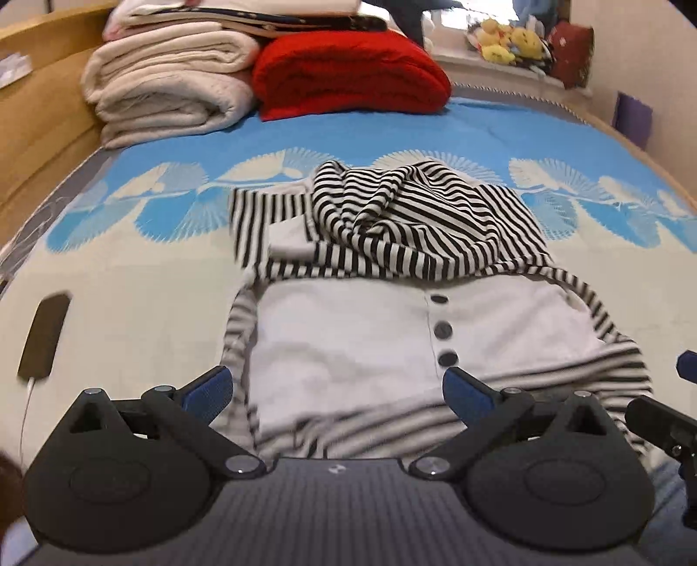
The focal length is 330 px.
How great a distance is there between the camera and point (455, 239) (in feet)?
1.327

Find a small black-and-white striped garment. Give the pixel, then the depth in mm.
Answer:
(414, 227), 408 mm

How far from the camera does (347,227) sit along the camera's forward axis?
0.399 metres

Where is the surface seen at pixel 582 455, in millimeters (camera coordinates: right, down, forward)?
(54, 37, 50)

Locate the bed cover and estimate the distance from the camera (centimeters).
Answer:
[130,304], 37.6 centimeters

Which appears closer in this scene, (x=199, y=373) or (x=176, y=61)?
(x=199, y=373)

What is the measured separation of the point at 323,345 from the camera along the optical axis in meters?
0.325

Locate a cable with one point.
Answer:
(27, 406)

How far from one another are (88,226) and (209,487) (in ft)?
2.381

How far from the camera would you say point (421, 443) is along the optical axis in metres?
0.247

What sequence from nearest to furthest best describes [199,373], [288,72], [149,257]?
[199,373]
[149,257]
[288,72]

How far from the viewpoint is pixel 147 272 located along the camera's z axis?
16.56 inches

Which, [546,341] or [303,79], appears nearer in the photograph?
[546,341]

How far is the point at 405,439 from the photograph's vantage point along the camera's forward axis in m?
0.251

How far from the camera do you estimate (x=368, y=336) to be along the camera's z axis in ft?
1.093

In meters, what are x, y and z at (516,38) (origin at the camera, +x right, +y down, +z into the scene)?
(0.868, -1.239, 1.048)

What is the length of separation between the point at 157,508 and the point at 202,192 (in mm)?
622

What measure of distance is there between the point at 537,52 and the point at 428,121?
1043mm

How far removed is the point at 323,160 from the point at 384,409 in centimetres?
53.3

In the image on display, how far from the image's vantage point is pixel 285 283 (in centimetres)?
38.3
